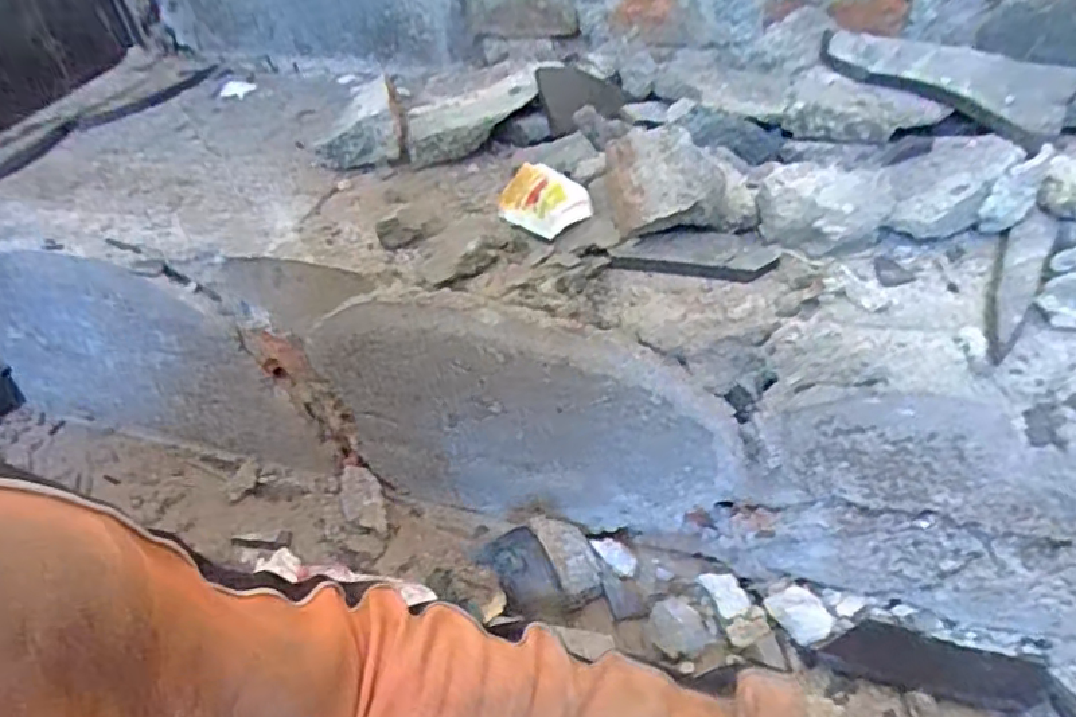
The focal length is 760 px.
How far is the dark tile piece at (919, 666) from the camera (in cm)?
41.9
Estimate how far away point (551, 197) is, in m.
0.431
